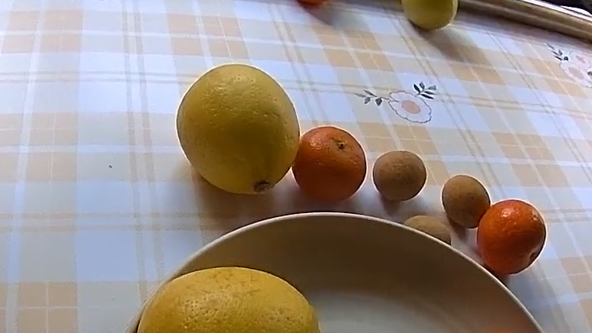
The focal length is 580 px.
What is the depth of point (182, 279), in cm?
18.6
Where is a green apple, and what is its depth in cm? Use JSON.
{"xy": [431, 2], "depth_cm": 40.1}
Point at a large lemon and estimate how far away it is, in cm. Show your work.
Location: (236, 123)
Endpoints: (196, 80), (282, 178)
Size in the image = sqrt((282 - 196)**2 + (178 - 80)**2) = 130 px
Physical size ~ 5.9 cm
Distance from the camera = focal length * physical size / size in the image = 580 * 5.9 / 130 = 26.3 cm
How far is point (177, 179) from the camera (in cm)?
27.9
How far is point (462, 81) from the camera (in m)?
0.387
